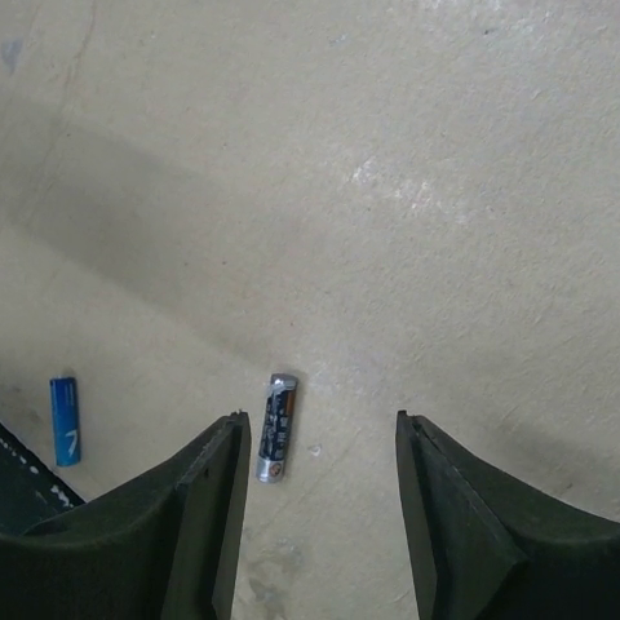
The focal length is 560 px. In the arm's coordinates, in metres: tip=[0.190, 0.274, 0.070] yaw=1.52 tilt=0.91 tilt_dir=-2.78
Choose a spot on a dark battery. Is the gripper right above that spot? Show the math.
Dark battery: at (284, 381)
Spot straight below the gripper: (400, 389)
Offset right in the picture ~ -0.042 m
Offset up in the picture ~ 0.001 m
Picture right, in the arm's axes = (cos(yaw), sin(yaw)) = (cos(1.52), sin(1.52)) = (0.051, 0.999)
Picture up, in the arm's axes = (-sin(yaw), cos(yaw)) = (-0.999, 0.051)
Move = offset right * picture right + offset up * picture up = -0.042 * (0.051, 0.999) + 0.001 * (-0.999, 0.051) = (-0.003, -0.042) m
Goal = tip + move = (0.190, 0.274) + (-0.003, -0.042) = (0.187, 0.232) m
Distance to move = sqrt((-0.003)**2 + (-0.042)**2) = 0.042 m
Lined up (within 0.02 m)? 0.042 >= 0.02, so no
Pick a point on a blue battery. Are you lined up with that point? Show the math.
Blue battery: at (63, 386)
Spot straight below the gripper: (400, 389)
Offset right in the picture ~ -0.166 m
Offset up in the picture ~ -0.008 m
Picture right, in the arm's axes = (cos(yaw), sin(yaw)) = (cos(1.52), sin(1.52)) = (0.051, 0.999)
Picture up, in the arm's axes = (-sin(yaw), cos(yaw)) = (-0.999, 0.051)
Move = offset right * picture right + offset up * picture up = -0.166 * (0.051, 0.999) + (-0.008) * (-0.999, 0.051) = (0.000, -0.166) m
Goal = tip + move = (0.190, 0.274) + (0.000, -0.166) = (0.190, 0.108) m
Distance to move = sqrt(0.000**2 + (-0.166)**2) = 0.166 m
Lined up (within 0.02 m)? 0.166 >= 0.02, so no
